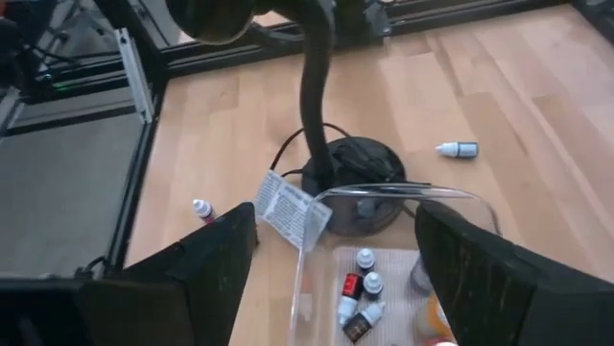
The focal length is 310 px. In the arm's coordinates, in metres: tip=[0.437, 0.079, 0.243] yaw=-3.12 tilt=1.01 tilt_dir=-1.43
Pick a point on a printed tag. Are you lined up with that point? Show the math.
Printed tag: at (287, 209)
Where the gripper would land if lowered vertically: (360, 336)
Error right in the image ≈ -0.070 m
Error up in the image ≈ 0.131 m
Image right, in the arm's axes = (cos(yaw), sin(yaw)) = (cos(-3.12), sin(-3.12)) = (-1.000, -0.022)
Image up, in the arm's axes = (-sin(yaw), cos(yaw)) = (0.022, -1.000)
Move = error right × image right + error up × image up = -0.070 × (-1.000, -0.022) + 0.131 × (0.022, -1.000) = (0.073, -0.129) m
Target = tip + move = (0.437, 0.079) + (0.073, -0.129) = (0.510, -0.050) m
Distance to move = √(0.073² + (-0.129)²) = 0.148 m
Lined up (within 0.02 m)? 0.148 ≥ 0.02, so no
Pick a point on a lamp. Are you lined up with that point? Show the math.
Lamp: at (316, 91)
Where the gripper would land if lowered vertically: (360, 336)
Error right in the image ≈ -0.016 m
Error up in the image ≈ 0.168 m
Image right, in the arm's axes = (cos(yaw), sin(yaw)) = (cos(-3.12), sin(-3.12)) = (-1.000, -0.022)
Image up, in the arm's axes = (-sin(yaw), cos(yaw)) = (0.022, -1.000)
Move = error right × image right + error up × image up = -0.016 × (-1.000, -0.022) + 0.168 × (0.022, -1.000) = (0.020, -0.168) m
Target = tip + move = (0.437, 0.079) + (0.020, -0.168) = (0.457, -0.089) m
Distance to move = √(0.020² + (-0.168)²) = 0.169 m
Lined up (within 0.02 m)? 0.169 ≥ 0.02, so no
